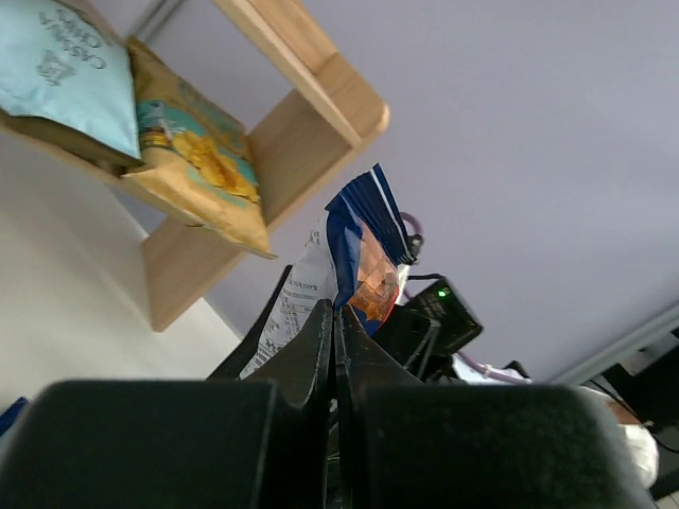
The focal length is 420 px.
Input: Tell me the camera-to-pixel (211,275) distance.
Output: Pixel (211,275) sits 608 millimeters from the camera.
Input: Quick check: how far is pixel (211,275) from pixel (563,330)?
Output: The direct distance between pixel (211,275) and pixel (563,330) works out to 652 millimeters.
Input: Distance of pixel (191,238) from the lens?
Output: Relative to the camera, pixel (191,238) sits at a depth of 665 millimeters.
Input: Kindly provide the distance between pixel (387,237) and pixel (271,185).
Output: The distance of pixel (387,237) from pixel (271,185) is about 458 millimeters.
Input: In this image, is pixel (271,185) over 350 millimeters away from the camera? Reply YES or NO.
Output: YES
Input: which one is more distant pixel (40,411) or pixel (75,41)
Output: Comparing pixel (75,41) and pixel (40,411), the more distant object is pixel (75,41).
